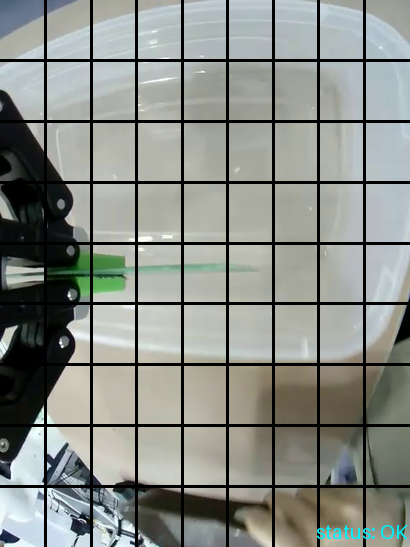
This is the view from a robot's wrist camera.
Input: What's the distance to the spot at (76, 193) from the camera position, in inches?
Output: 11.3 in
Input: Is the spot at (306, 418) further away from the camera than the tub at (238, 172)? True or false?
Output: true
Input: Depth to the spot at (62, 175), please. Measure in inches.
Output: 11.0 in
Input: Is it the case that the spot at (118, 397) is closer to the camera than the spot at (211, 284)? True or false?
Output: false
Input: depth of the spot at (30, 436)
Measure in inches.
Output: 30.2 in
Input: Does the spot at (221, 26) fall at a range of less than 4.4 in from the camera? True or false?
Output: false
